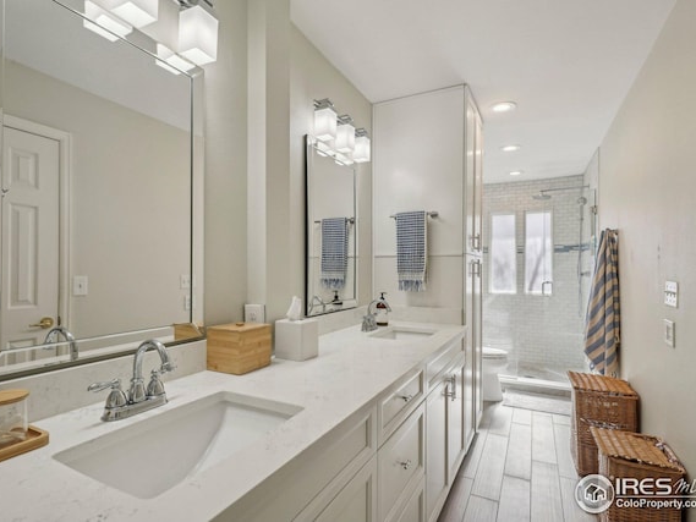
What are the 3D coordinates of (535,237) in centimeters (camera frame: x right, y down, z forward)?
(255, -32, 530)

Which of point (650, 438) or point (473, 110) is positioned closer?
point (650, 438)

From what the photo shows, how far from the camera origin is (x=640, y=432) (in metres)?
2.39

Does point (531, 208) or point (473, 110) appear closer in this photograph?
point (473, 110)

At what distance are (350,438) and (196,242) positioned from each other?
869mm

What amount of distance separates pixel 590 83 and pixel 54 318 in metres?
3.25

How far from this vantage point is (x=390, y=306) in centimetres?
290

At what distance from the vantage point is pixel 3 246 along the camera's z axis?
0.87 meters

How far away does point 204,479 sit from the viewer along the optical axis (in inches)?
27.4

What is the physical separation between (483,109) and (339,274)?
1.86 metres

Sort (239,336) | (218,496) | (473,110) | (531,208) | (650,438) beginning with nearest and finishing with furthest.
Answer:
(218,496) → (239,336) → (650,438) → (473,110) → (531,208)

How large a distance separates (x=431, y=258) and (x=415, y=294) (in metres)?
0.29

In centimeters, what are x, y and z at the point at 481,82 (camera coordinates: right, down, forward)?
(91, -122, 264)

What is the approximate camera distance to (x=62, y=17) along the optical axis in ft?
3.35

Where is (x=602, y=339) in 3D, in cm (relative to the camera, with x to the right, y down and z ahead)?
(201, 62, 309)

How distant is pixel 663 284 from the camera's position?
1972 millimetres

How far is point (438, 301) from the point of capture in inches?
109

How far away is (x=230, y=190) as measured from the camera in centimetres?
157

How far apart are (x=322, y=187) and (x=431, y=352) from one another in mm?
1116

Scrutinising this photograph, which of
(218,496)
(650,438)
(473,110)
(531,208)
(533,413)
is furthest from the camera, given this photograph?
(531,208)

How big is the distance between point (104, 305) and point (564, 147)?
435 cm

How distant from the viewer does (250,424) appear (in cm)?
112

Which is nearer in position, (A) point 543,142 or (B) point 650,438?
(B) point 650,438
